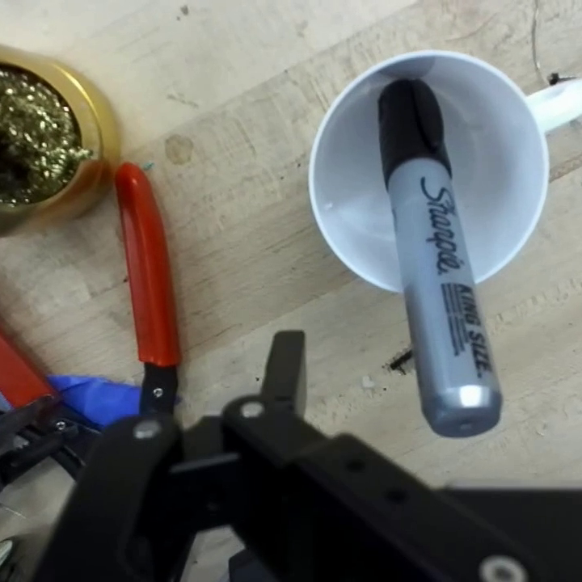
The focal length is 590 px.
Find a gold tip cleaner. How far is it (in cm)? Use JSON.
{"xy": [6, 132], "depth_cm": 19.5}
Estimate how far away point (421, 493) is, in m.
0.086
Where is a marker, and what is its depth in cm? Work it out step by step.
Pixel: (432, 243)
Opposite edges: (398, 264), (467, 252)
Apparent size = √((467 − 398)² + (264 − 252)²) = 70 px
True size ≈ 2.0 cm
Distance from the camera = focal length × true size ÷ apparent size = 590 × 2.0 ÷ 70 = 16.9 cm
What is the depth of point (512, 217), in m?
0.190
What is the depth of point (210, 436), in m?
0.114
